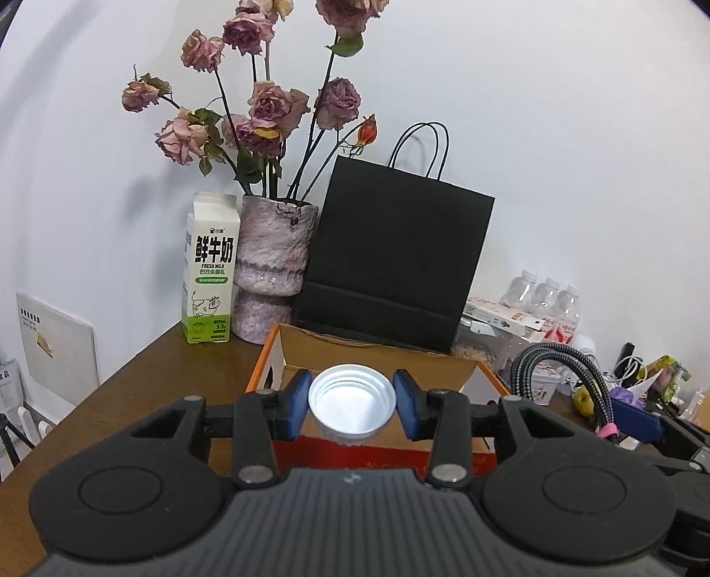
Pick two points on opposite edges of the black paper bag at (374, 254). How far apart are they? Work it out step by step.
Physical size ≈ 25.6 cm
Edge pixels: (314, 237), (470, 283)
Size in pixels = √((470 - 314)² + (283 - 237)²) = 163 px
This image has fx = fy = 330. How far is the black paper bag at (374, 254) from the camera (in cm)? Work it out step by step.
Distance = focal length · physical size / size in pixels = 330 · 25.6 / 163 = 51.8 cm
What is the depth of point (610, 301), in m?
0.63
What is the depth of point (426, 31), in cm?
49.1
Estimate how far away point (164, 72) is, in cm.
51.5
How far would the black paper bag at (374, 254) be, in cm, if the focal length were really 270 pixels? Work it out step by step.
Distance = focal length · physical size / size in pixels = 270 · 25.6 / 163 = 42.4 cm
